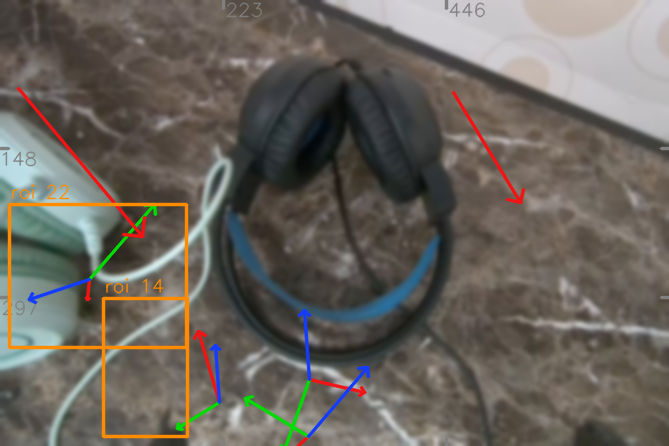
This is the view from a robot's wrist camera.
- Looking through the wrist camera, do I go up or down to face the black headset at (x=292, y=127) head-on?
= up
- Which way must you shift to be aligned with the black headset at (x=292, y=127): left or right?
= left
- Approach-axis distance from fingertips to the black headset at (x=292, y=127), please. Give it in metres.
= 0.207
